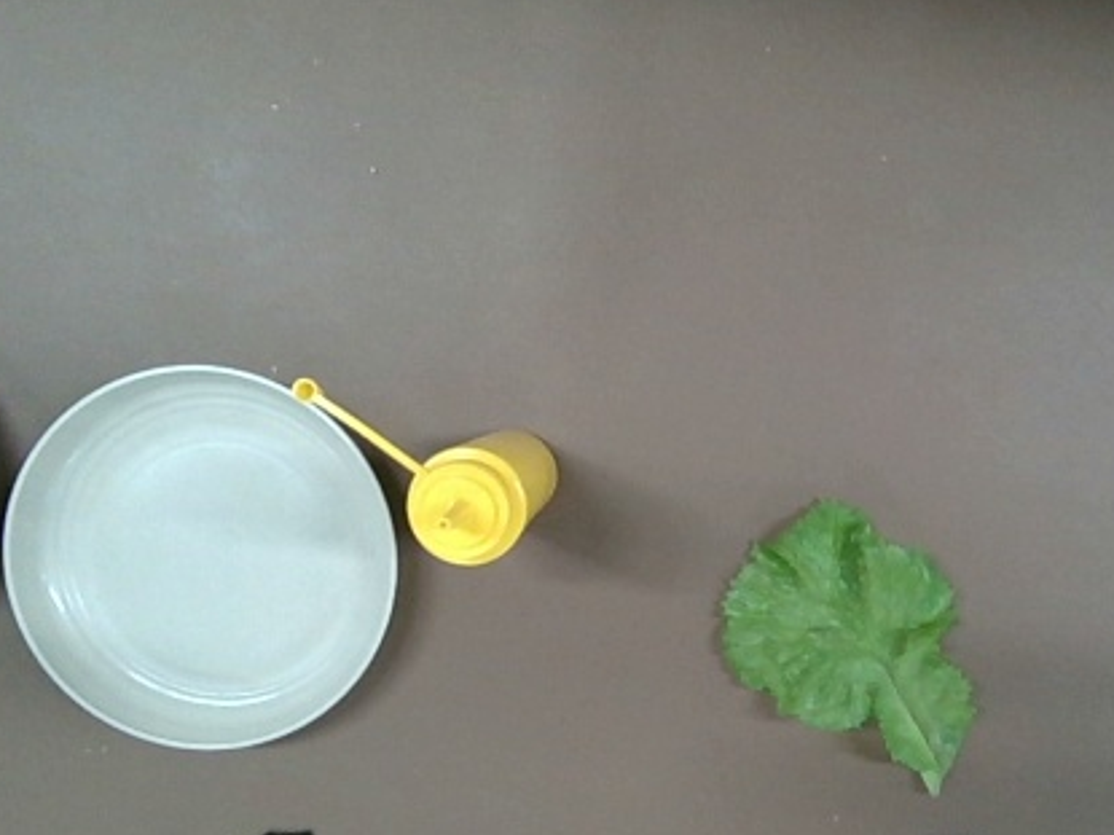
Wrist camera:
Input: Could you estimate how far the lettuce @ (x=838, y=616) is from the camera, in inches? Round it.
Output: 22 inches
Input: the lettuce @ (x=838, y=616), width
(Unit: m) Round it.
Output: 0.14 meters
